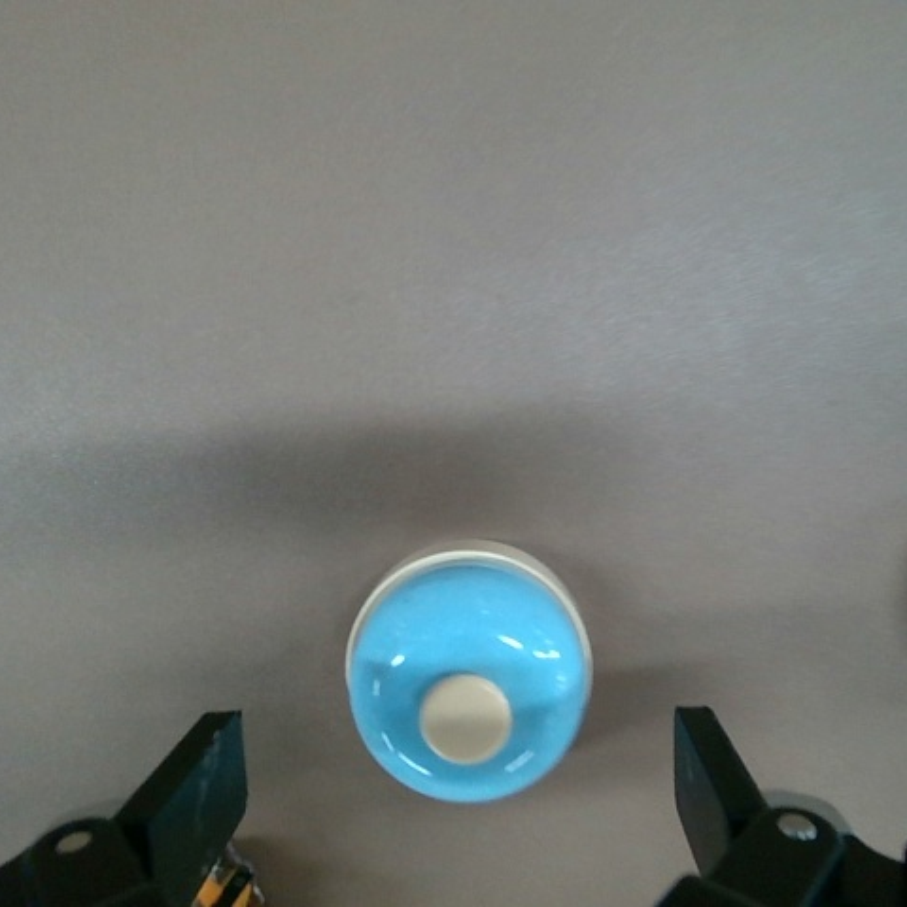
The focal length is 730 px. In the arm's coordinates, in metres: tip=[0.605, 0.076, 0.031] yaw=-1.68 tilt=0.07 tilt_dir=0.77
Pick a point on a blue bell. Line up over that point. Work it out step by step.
Blue bell: pixel (467, 671)
Where the gripper would land: (458, 722)
Error right in the picture ~ 0.002 m
Error up in the picture ~ 0.011 m
Picture right, in the arm's axes = (cos(yaw), sin(yaw)) = (cos(-1.68), sin(-1.68)) = (-0.109, -0.994)
Picture up, in the arm's axes = (-sin(yaw), cos(yaw)) = (0.994, -0.109)
Move = error right * picture right + error up * picture up = 0.002 * (-0.109, -0.994) + 0.011 * (0.994, -0.109) = (0.011, -0.003) m
Target = tip + move = (0.605, 0.076) + (0.011, -0.003) = (0.616, 0.073) m
Distance to move = sqrt(0.011**2 + (-0.003)**2) = 0.011 m
Lined up to begin with (within 0.02 m)? 0.011 < 0.02, so yes
